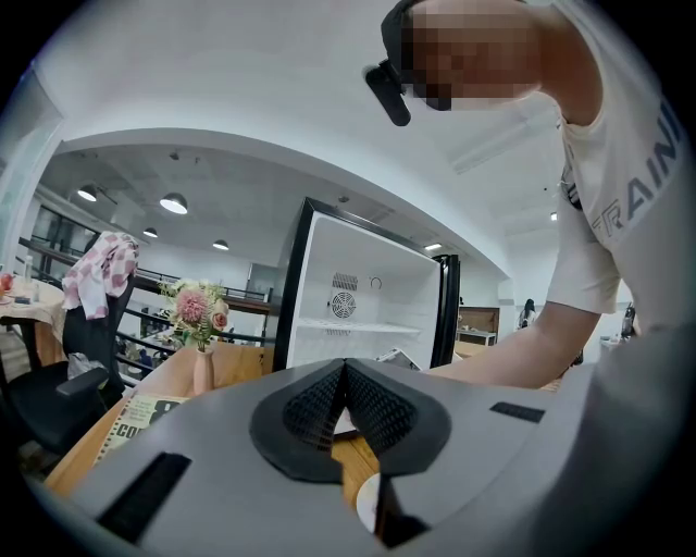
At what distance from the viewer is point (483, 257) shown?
8.116ft

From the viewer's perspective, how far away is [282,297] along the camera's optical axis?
0.235 m

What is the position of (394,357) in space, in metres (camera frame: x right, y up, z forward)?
(0.107, -0.166, 0.323)

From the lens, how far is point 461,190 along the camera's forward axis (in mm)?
2192

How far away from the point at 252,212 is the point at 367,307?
154.65 inches

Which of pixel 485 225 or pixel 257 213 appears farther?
pixel 257 213

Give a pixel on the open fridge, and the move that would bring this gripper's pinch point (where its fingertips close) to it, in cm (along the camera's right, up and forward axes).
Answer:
(364,309), offset (6.2, -4.8, 44.1)

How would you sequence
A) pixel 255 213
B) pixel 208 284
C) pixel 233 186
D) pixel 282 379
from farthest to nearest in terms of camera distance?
pixel 255 213
pixel 233 186
pixel 208 284
pixel 282 379

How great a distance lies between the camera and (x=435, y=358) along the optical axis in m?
0.390

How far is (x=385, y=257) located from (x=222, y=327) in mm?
412

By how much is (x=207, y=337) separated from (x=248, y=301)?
30.98 inches

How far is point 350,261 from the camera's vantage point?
1.583 ft

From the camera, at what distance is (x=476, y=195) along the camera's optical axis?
2.427 metres

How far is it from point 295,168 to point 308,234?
1426 millimetres

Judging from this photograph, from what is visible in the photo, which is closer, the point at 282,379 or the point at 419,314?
the point at 282,379

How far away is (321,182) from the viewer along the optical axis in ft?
8.200

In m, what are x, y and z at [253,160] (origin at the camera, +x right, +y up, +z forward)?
(-1.385, 1.837, 2.008)

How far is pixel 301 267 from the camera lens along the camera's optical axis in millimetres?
251
